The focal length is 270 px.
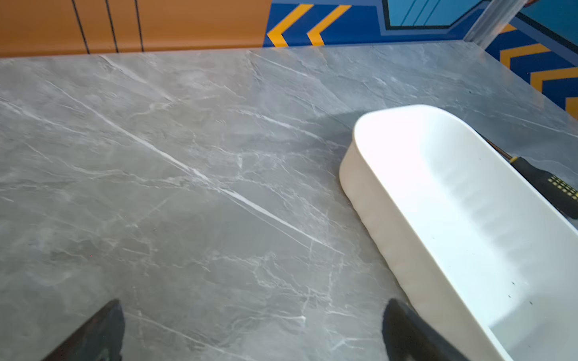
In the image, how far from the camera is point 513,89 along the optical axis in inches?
23.73

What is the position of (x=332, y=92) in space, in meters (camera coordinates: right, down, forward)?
(0.065, -0.128, 0.416)

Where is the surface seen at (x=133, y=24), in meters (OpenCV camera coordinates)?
(-0.215, -0.201, 0.334)

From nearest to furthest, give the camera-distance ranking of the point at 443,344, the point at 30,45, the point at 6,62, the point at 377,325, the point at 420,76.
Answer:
1. the point at 443,344
2. the point at 377,325
3. the point at 6,62
4. the point at 30,45
5. the point at 420,76

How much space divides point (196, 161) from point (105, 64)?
186 mm

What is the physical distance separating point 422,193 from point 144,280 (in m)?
0.32

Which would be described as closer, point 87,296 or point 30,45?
point 87,296

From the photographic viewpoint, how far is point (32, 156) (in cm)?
22.4

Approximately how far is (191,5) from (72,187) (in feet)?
0.92

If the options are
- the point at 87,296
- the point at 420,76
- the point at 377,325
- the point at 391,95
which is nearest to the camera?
the point at 87,296

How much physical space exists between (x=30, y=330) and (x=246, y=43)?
42.7 centimetres

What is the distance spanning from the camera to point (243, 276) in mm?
231

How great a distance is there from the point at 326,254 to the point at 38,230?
9.77 inches

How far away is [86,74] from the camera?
29.6 centimetres

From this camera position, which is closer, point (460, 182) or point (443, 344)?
point (443, 344)

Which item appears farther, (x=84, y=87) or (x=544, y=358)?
(x=84, y=87)

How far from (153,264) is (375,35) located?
0.57m

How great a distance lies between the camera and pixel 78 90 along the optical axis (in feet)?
0.92

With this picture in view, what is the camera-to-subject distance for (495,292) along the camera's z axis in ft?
0.98

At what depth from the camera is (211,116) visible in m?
0.32

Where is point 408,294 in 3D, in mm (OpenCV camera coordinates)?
(105, 96, 262)

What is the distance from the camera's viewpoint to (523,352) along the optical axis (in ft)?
0.87

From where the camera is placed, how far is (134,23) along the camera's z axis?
1.098ft
